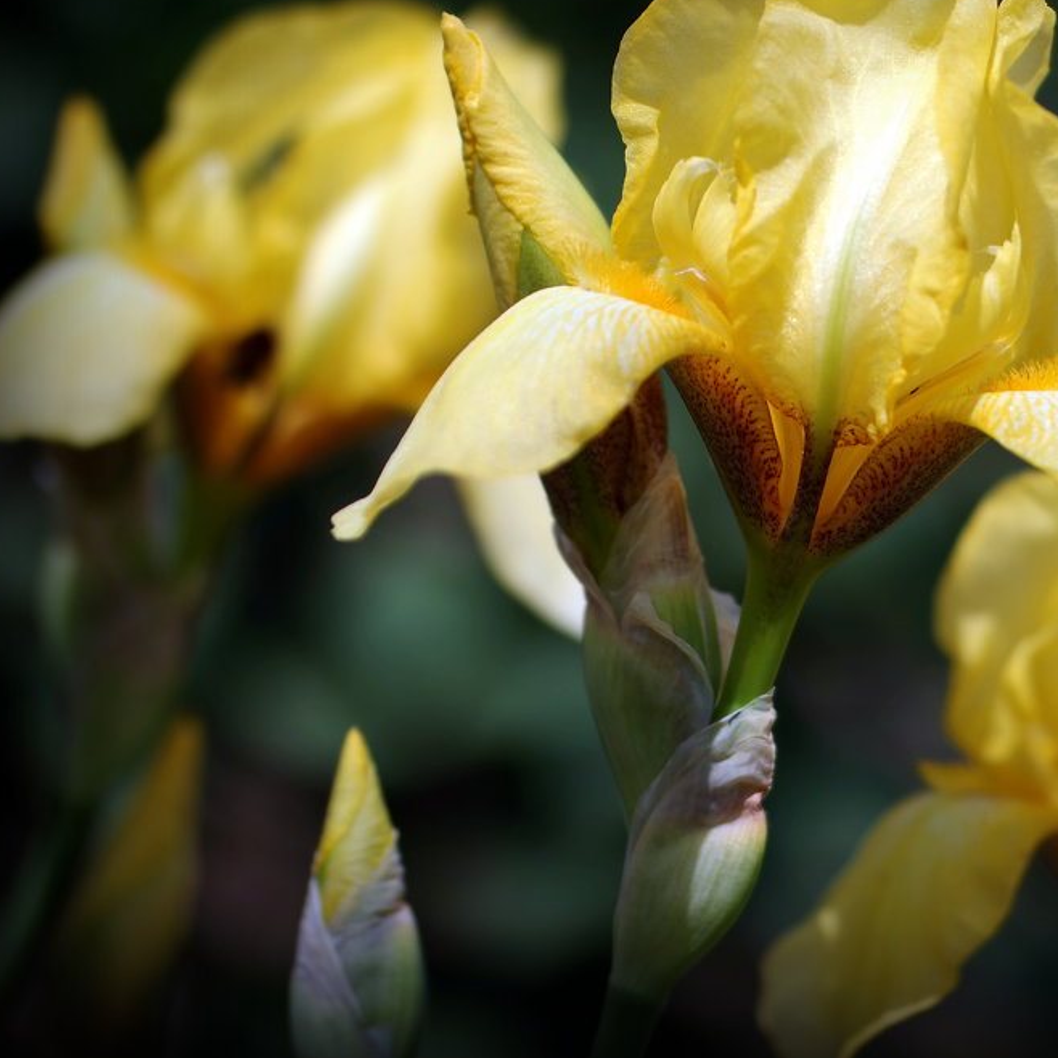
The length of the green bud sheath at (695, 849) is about 3.2 centimetres.
